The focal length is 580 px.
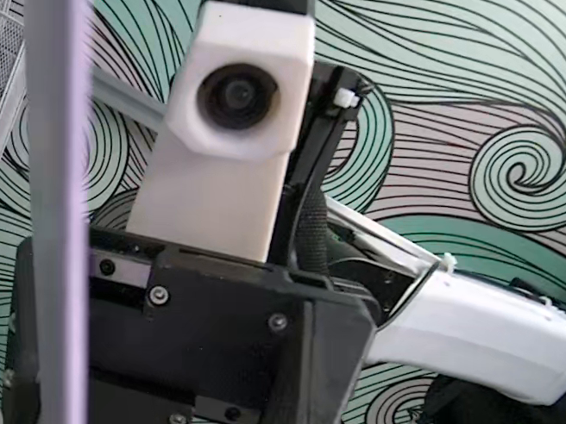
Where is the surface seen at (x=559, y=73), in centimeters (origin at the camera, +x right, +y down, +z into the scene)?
(25.3, -12.0, 75.6)

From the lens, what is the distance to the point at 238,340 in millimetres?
212

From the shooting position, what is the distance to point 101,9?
2.281 ft

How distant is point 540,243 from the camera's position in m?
0.78

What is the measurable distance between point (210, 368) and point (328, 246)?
0.13 meters

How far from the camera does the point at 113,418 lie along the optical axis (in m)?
0.21

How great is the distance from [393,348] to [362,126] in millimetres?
407

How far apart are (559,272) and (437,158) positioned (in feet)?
0.59

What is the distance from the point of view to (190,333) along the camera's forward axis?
0.21 metres

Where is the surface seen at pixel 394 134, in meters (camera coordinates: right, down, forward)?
(0.108, -0.073, 0.750)

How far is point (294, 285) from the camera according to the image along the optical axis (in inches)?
8.37

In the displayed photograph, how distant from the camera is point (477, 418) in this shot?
0.49 meters

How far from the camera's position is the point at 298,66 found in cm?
17.2

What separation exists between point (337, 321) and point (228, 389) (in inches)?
1.91

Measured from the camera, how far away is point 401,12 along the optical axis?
0.73m

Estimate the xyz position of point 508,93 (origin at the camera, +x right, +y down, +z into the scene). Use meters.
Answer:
(0.211, -0.105, 0.756)

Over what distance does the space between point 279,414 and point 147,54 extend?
0.59 m

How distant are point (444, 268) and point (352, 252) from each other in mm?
73
